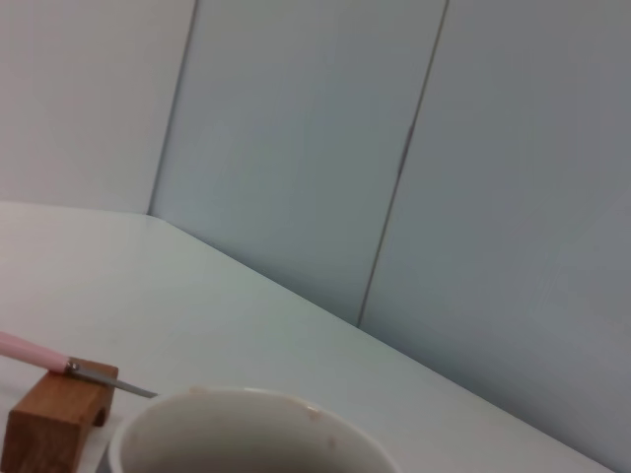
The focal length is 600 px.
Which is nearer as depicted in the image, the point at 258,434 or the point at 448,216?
the point at 258,434

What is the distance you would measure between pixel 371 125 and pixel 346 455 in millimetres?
473

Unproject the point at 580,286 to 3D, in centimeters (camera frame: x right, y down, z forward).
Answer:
(20.5, 3.9, 47.9)

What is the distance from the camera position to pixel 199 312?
52.2 cm

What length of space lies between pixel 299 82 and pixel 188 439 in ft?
1.824

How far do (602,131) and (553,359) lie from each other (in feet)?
0.610

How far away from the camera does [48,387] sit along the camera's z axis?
276 mm

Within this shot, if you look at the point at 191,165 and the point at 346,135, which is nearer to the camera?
the point at 346,135

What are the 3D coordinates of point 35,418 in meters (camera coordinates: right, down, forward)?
(-0.120, 0.076, 0.252)

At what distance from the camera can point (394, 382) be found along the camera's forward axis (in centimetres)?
48.8

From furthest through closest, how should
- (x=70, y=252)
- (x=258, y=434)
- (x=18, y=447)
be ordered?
(x=70, y=252)
(x=18, y=447)
(x=258, y=434)

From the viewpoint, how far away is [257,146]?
2.370 ft

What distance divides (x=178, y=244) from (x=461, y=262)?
1.180 ft

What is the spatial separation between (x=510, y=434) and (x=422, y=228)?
20.4 centimetres

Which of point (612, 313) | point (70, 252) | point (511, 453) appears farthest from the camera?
point (70, 252)

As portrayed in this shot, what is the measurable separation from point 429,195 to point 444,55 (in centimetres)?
13.2

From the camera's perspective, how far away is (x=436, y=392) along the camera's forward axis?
0.494 m

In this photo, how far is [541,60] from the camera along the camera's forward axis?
504 mm

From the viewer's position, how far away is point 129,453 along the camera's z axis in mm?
153

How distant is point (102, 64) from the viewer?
73.5 cm

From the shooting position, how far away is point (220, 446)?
0.606 feet

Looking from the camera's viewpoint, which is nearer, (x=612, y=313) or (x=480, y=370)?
(x=612, y=313)

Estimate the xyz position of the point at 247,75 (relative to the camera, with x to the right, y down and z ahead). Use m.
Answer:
(-0.091, -0.199, 0.734)
